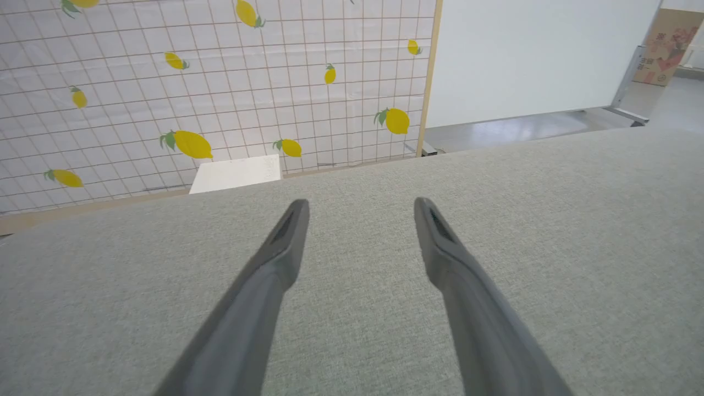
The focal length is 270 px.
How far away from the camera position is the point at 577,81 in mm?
1150

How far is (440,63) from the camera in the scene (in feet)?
3.091

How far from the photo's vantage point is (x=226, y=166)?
74.7 centimetres

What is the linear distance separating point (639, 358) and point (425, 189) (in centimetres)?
18.8

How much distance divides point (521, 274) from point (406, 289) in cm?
8.3

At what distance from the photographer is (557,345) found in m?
0.146

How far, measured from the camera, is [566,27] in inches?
38.87

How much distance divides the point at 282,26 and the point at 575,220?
662 mm

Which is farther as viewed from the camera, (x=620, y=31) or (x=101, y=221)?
(x=620, y=31)

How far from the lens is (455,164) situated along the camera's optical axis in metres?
0.327

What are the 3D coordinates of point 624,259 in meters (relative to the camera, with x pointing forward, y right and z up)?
(0.192, 0.205, -0.053)

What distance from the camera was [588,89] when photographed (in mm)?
1192

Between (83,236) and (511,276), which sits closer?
(511,276)

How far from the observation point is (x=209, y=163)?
760mm

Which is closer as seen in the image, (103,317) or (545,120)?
(103,317)

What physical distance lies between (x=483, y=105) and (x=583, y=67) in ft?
1.614

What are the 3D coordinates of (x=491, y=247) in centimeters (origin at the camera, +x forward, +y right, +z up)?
(20.6, 10.9, -4.5)

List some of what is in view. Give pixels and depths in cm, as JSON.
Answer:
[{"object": "white box", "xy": [236, 173], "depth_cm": 71.7}, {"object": "lemon-print screen", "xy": [193, 82], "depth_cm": 63.2}]
